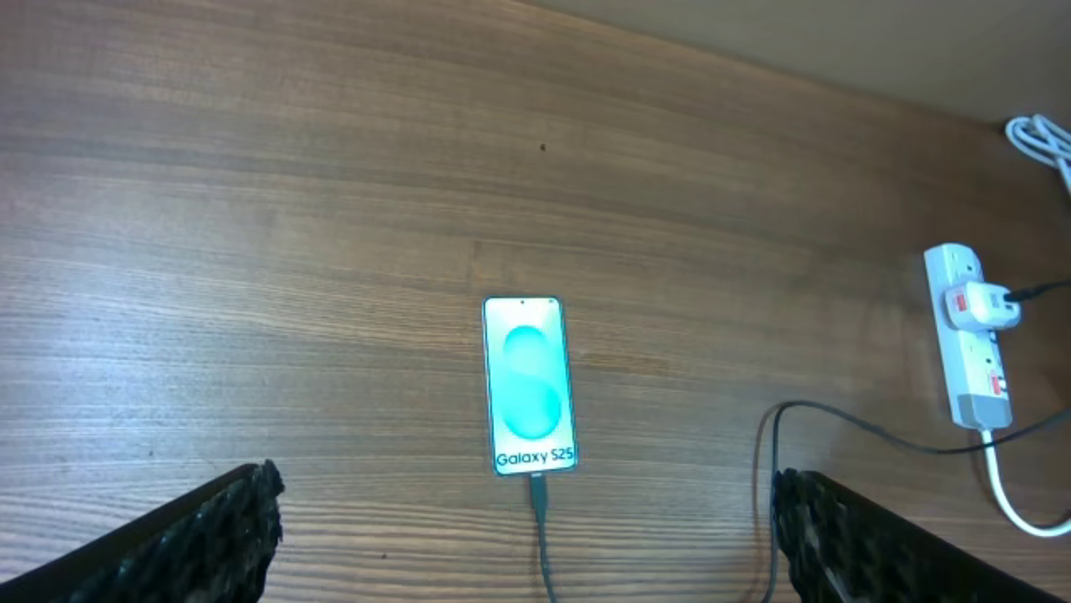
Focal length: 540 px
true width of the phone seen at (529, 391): 2.8 inches
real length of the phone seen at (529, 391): 5.6 inches
